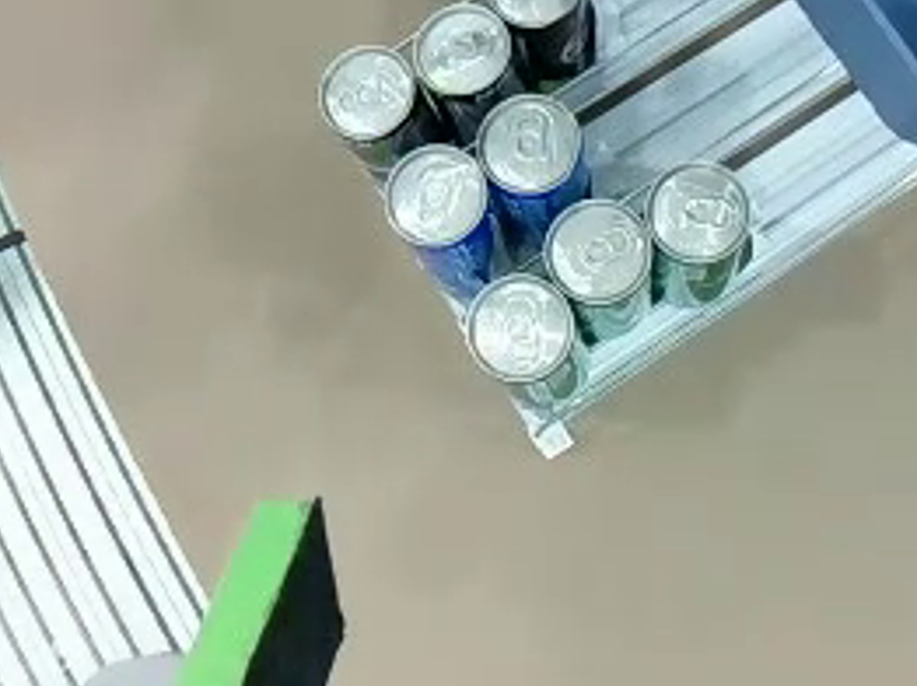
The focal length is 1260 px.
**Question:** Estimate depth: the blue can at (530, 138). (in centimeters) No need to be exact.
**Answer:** approx. 62 cm

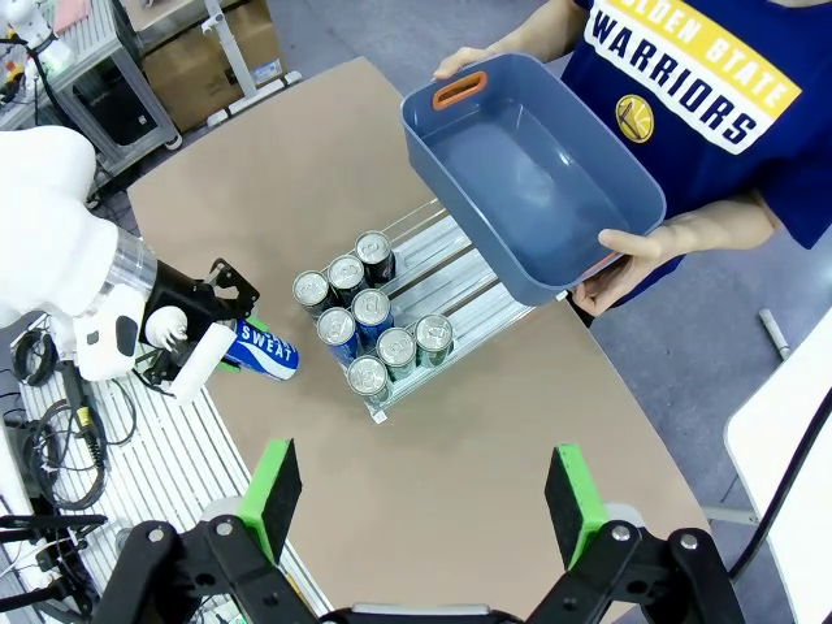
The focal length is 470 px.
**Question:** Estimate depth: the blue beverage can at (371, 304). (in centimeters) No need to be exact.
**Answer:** approx. 62 cm

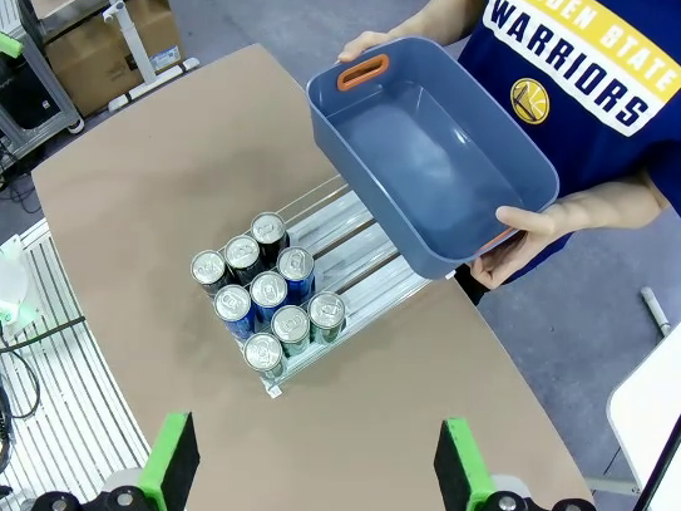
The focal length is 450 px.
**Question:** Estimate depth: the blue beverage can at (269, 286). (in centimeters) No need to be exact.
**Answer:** approx. 62 cm

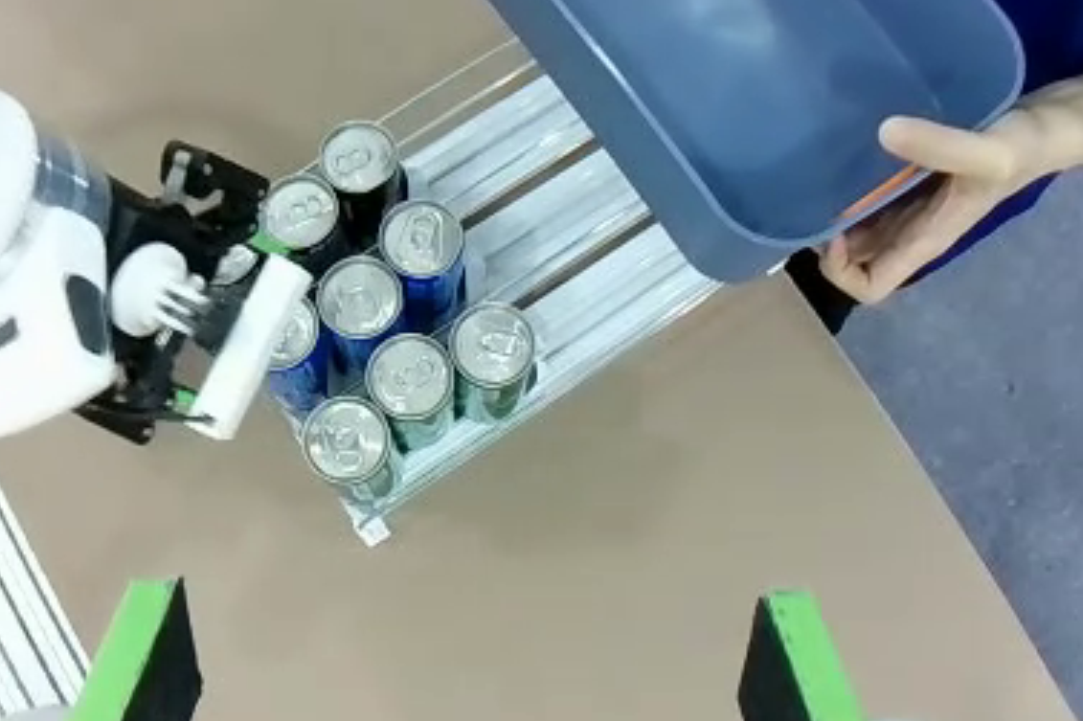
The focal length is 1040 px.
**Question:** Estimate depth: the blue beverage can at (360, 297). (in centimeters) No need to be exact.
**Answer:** approx. 62 cm

